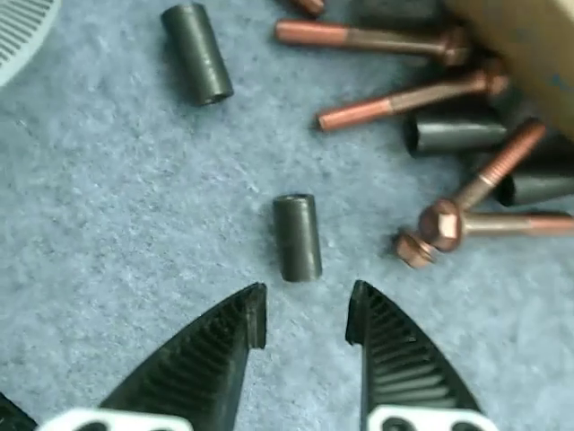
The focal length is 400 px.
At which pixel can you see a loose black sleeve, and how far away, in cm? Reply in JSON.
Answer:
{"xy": [298, 237], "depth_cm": 16.0}

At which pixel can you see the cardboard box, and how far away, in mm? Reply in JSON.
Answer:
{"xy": [529, 46], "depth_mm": 141}

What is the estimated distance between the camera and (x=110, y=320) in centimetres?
18.3

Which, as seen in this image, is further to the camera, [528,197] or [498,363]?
[498,363]

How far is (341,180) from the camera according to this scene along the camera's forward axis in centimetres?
17.5

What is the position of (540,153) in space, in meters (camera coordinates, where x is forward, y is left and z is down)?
(0.173, -0.104, -0.026)

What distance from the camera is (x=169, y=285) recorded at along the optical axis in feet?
0.594

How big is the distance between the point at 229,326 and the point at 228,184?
3.20 inches

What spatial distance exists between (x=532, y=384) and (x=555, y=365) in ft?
0.046

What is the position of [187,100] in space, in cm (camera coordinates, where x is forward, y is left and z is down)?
(16.7, 4.5, -4.8)

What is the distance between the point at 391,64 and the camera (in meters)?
0.167

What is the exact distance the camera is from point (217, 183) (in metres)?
0.173

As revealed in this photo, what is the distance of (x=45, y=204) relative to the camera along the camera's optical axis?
0.173 m

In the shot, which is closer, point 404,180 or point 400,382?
point 400,382

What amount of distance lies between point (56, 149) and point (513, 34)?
183mm

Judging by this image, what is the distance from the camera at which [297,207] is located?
159 millimetres

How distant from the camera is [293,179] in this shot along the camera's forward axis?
0.570 feet

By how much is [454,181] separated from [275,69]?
9.0 cm

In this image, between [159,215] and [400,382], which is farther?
[159,215]

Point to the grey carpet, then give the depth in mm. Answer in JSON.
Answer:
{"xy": [135, 198], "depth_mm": 174}
